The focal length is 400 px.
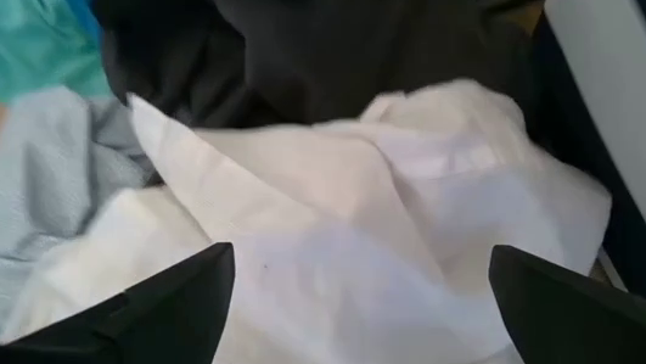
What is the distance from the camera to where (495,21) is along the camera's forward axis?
276mm

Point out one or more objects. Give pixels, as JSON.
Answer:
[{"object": "white garment", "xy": [355, 220]}]

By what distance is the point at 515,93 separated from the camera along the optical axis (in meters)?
0.27

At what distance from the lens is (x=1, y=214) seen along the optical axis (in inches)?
10.84

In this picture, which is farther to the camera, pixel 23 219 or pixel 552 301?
pixel 23 219

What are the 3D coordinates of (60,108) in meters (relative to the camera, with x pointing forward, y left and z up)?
(0.322, 0.212, 0.059)

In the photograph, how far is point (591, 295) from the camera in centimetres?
7.1

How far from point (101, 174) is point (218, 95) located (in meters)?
0.12

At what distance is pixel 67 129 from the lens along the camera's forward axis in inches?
12.24

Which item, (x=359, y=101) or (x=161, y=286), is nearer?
(x=161, y=286)

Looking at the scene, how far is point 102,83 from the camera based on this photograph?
393 millimetres

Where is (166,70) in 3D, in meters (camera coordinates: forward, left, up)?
(0.283, 0.111, 0.079)

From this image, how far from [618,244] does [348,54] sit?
0.678 ft

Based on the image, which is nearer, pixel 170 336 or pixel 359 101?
pixel 170 336

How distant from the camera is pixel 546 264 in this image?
0.09 meters

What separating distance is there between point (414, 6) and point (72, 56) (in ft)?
1.12

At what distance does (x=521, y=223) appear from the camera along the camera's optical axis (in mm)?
185

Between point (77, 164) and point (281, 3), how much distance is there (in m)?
0.20
